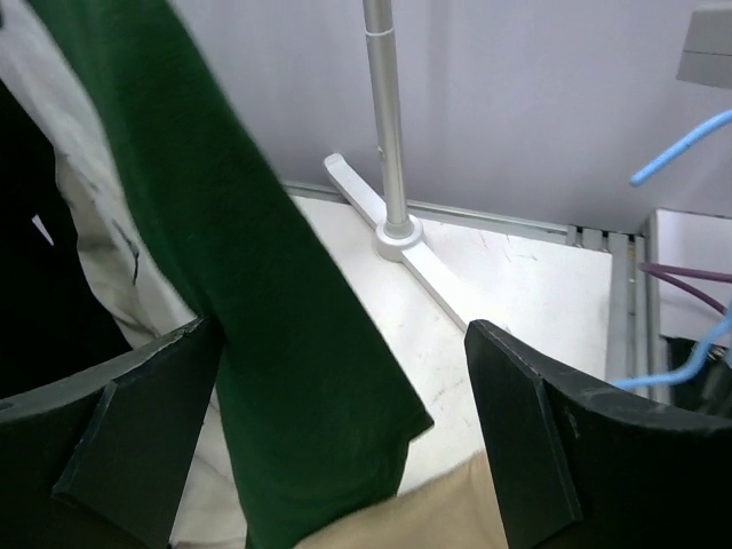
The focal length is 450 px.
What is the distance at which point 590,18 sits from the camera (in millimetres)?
421

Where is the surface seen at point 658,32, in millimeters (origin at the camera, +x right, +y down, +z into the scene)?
(278, -227, 410)

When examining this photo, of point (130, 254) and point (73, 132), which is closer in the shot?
point (73, 132)

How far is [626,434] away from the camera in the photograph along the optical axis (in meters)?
0.06

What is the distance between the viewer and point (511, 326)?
465mm

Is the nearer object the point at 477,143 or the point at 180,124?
the point at 180,124

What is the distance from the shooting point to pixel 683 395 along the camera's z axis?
0.39 metres

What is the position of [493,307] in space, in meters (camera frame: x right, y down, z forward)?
(0.146, 0.030, 0.483)

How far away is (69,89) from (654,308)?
531mm

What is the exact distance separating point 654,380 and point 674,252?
0.18 metres

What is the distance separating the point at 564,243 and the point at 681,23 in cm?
24.4

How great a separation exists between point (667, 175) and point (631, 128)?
7.5 centimetres

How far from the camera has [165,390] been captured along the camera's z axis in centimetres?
11.1

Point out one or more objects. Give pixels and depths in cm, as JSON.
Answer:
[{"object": "hanging dark green sleeve", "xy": [287, 344], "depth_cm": 15.2}]

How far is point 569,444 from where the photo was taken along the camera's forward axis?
0.08 metres

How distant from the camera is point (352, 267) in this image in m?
0.54

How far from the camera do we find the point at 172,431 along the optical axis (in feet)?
0.38

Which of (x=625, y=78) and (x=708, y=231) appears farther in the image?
(x=708, y=231)
